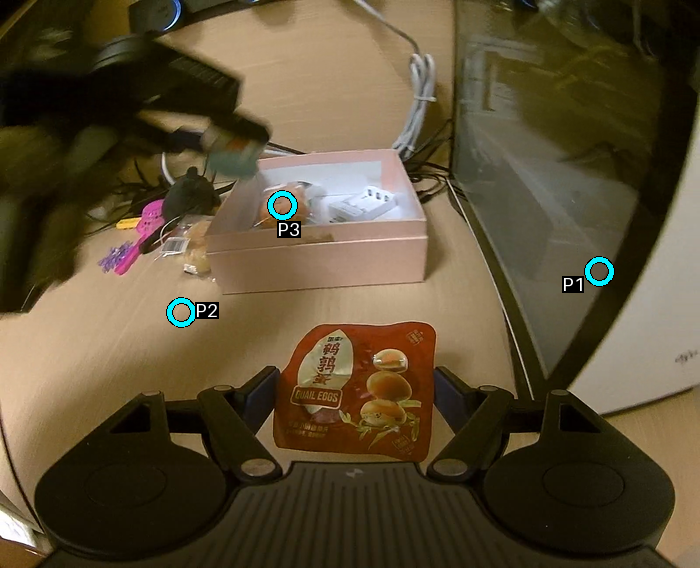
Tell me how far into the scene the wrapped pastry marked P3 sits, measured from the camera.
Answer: About 36.6 cm
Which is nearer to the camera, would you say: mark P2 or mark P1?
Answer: Mark P1
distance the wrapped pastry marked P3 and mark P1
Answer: About 32.9 cm
